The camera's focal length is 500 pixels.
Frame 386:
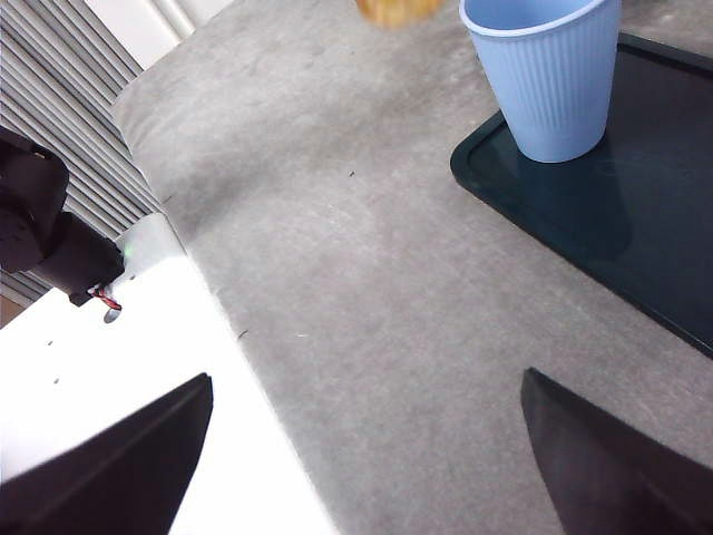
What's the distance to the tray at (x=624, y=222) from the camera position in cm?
28.5
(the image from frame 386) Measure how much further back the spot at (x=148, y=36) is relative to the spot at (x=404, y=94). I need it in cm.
76.7
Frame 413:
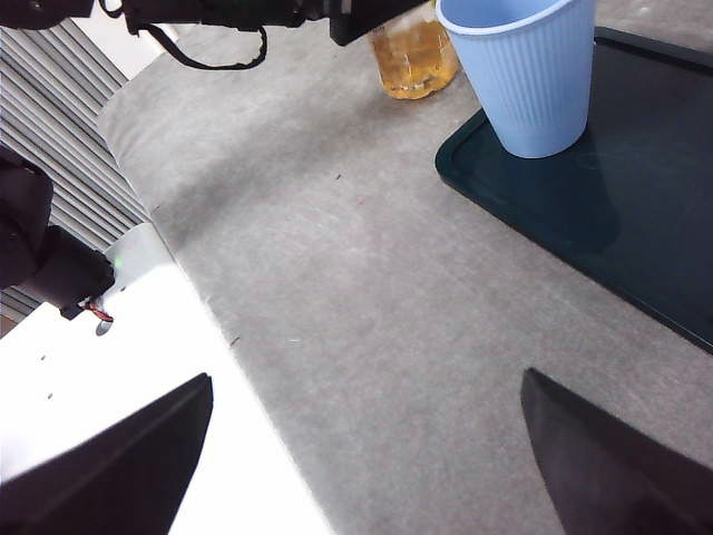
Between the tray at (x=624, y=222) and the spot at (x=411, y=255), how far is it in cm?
12.8
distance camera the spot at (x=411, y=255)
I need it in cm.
33.8
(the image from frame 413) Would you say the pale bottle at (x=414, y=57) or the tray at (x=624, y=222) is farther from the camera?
pale bottle
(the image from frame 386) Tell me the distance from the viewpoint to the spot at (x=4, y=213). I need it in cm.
37.5
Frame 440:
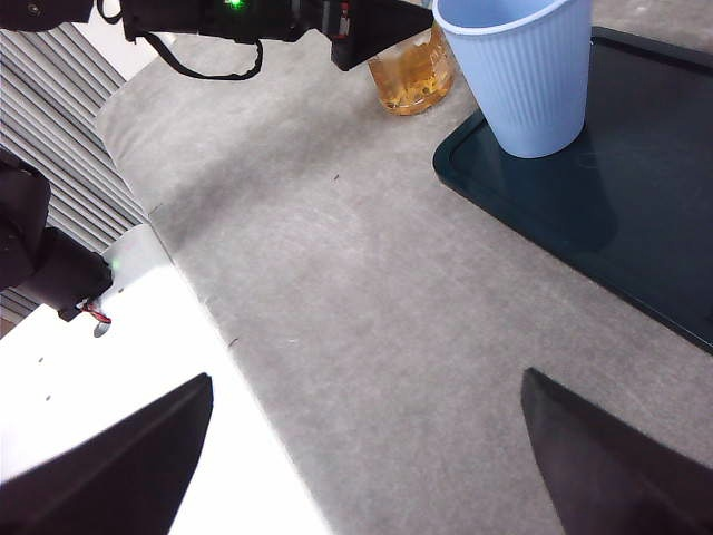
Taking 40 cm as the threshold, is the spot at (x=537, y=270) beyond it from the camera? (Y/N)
N
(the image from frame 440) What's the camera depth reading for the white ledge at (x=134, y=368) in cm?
39.5
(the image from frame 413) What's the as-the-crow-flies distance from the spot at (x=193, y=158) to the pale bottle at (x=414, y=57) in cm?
27.6
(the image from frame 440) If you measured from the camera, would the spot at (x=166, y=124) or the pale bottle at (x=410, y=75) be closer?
pale bottle at (x=410, y=75)
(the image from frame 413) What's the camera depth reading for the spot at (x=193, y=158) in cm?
53.8
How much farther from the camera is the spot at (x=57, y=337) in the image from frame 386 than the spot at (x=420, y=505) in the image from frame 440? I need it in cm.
20.9
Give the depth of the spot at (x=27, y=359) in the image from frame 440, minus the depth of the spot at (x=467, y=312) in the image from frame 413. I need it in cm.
16.9
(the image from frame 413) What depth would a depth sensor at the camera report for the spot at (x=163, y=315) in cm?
41.5
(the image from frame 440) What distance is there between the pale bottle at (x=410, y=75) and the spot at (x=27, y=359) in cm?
42.6
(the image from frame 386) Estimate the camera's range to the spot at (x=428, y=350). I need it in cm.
29.7
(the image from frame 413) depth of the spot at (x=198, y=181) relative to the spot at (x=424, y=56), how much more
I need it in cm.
13.0
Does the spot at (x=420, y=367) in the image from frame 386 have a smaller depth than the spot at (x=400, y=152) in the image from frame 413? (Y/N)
Y
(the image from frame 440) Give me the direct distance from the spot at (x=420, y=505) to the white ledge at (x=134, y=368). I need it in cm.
25.6
